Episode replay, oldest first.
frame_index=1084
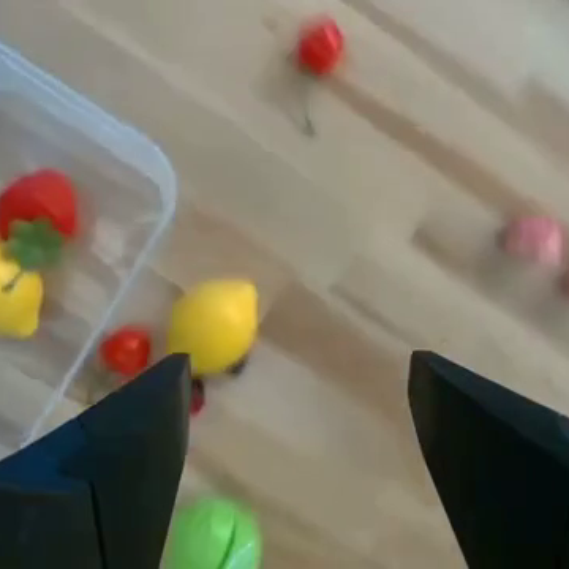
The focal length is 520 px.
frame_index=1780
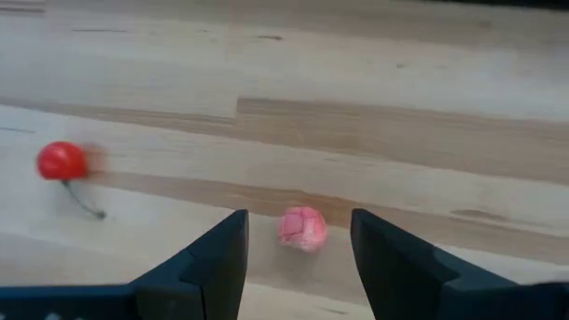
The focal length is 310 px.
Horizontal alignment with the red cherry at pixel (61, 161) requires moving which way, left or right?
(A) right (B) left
B
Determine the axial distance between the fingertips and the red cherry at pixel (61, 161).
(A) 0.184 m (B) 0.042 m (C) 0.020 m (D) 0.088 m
D
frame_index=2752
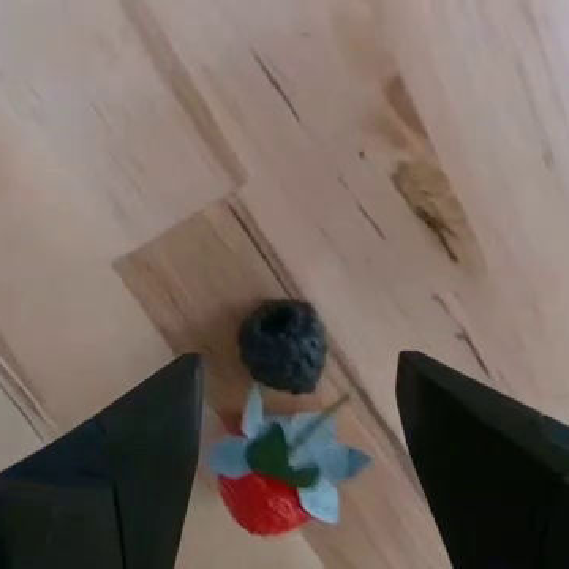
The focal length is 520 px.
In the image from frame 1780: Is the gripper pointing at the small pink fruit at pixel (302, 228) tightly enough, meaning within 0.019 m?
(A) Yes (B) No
B
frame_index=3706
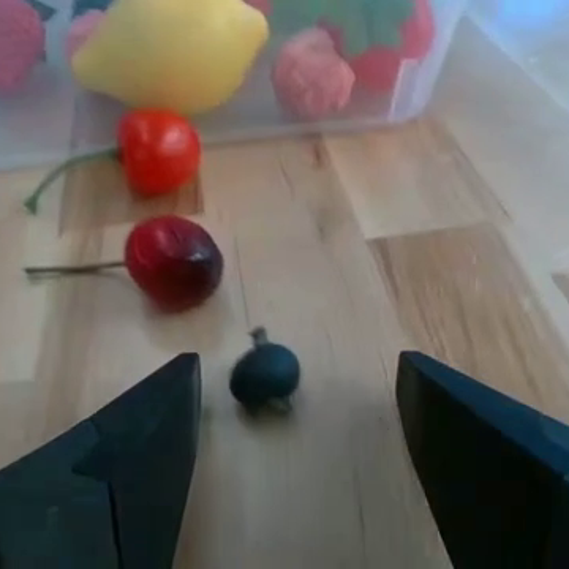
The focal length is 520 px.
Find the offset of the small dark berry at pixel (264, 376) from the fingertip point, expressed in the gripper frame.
0.009 m to the left, 0.002 m down and 0.002 m forward.
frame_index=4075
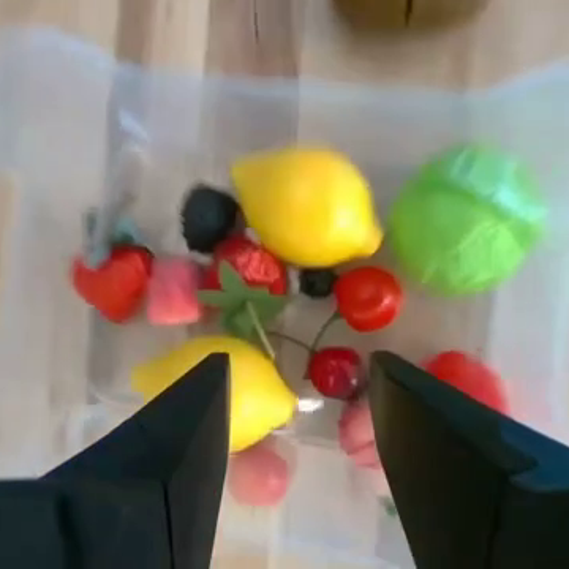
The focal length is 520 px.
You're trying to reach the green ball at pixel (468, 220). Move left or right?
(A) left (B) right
B
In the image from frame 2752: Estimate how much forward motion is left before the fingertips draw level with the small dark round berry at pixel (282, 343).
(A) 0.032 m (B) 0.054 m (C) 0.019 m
C
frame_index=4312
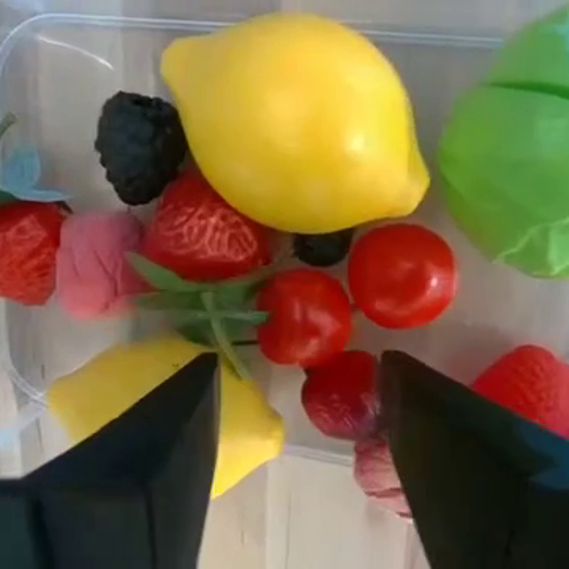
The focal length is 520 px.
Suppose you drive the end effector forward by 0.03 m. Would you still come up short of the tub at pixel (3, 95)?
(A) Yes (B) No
A
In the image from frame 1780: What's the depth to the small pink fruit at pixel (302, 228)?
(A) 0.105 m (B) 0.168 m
B
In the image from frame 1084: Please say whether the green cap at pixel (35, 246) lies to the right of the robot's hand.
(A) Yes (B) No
B
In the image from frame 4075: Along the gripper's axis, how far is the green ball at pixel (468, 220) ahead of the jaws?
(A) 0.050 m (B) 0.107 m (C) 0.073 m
C
